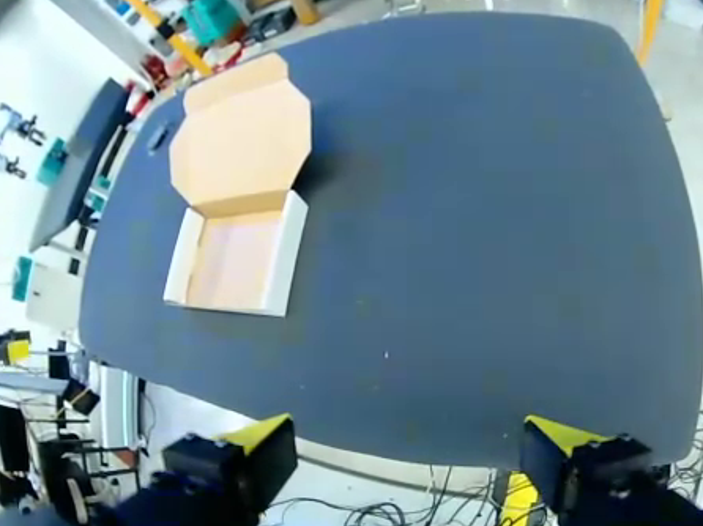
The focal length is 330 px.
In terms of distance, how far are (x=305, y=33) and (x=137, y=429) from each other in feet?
9.102

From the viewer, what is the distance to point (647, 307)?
0.739ft

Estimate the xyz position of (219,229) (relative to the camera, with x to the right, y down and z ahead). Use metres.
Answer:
(-0.197, -0.053, 0.465)

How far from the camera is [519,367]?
263 millimetres

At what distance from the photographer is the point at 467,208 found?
1.087 ft

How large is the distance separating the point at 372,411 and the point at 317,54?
60.5 cm

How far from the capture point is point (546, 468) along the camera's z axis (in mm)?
70

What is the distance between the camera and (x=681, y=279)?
0.701 ft

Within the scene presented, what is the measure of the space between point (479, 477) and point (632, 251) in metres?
0.850

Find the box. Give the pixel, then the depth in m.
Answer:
[237,259], 0.431 m

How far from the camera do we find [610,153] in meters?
0.285

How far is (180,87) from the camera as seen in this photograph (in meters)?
2.350

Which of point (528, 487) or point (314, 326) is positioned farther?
point (528, 487)

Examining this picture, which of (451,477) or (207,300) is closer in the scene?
(207,300)

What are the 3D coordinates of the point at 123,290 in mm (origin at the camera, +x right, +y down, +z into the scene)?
(-467, 41, 554)

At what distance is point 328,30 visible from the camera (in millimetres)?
1912

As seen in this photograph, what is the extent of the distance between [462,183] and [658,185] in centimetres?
24.4

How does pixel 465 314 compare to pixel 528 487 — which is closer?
pixel 465 314
